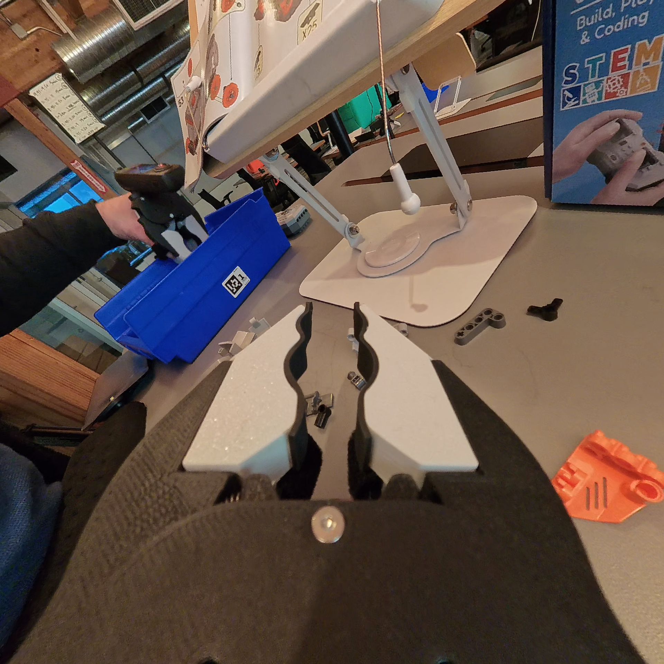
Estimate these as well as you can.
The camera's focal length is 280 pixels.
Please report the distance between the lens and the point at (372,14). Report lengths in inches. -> 4.9 in.
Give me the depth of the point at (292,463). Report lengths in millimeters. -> 74 mm.
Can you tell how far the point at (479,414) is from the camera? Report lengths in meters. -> 0.075 m.
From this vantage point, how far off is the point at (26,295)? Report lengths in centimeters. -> 41.7 cm.
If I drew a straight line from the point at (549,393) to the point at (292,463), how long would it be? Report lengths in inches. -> 5.6 in.
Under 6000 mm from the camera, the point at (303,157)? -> Yes.
